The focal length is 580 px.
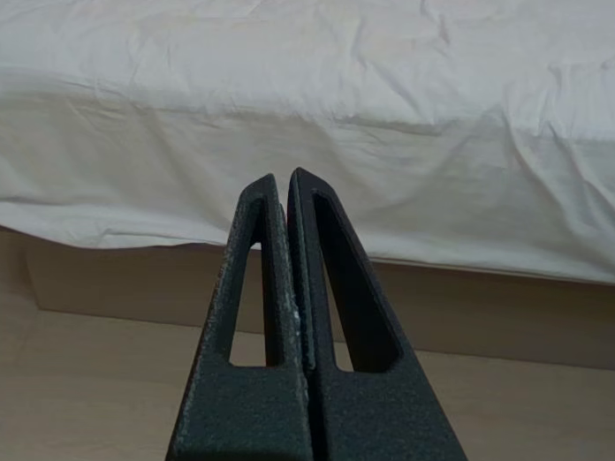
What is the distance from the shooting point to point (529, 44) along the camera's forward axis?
910 mm

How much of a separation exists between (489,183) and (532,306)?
376mm

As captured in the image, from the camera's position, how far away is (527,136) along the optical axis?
0.78 meters

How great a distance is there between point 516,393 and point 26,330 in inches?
36.36

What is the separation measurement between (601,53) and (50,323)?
1.04m

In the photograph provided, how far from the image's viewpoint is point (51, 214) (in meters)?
0.83

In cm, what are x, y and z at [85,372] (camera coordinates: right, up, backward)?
(-40.4, -25.8, -100.8)

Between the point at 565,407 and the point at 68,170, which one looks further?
the point at 565,407

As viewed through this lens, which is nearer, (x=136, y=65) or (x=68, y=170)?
(x=136, y=65)

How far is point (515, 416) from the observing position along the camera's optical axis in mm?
1087

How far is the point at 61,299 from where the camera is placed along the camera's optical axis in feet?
3.53

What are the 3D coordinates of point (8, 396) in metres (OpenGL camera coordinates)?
(-0.521, -0.291, -0.949)

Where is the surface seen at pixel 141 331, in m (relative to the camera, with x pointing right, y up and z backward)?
(-0.324, -0.196, -1.093)

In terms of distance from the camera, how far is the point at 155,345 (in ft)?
3.52

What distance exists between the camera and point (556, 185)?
2.631 feet

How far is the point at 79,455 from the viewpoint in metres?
0.90

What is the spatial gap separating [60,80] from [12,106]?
0.08 meters

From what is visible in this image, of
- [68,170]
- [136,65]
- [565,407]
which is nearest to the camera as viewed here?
[136,65]

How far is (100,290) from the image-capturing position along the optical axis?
106.4cm

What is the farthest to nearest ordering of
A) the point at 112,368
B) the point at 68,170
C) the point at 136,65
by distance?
the point at 112,368 → the point at 68,170 → the point at 136,65

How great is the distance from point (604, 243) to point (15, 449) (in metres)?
0.94

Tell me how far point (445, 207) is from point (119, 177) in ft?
1.52
